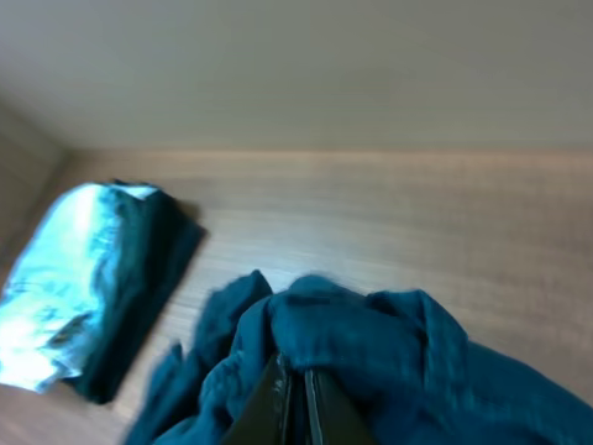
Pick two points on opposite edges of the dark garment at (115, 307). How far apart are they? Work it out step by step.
Actual size ≈ 26.1 cm
Edges: (74, 386), (172, 198)
Size in pixels = √((172 - 74)² + (386 - 198)²) = 212 px
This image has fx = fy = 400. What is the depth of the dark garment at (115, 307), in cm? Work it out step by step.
Depth = focal length · actual size / size in pixels = 400 · 26.1 / 212 = 49.2 cm
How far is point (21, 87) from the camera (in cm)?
66.5
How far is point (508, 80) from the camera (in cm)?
32.1
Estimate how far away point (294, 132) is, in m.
0.503
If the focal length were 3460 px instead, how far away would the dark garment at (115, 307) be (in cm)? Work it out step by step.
Depth = focal length · actual size / size in pixels = 3460 · 26.1 / 212 = 426.0 cm
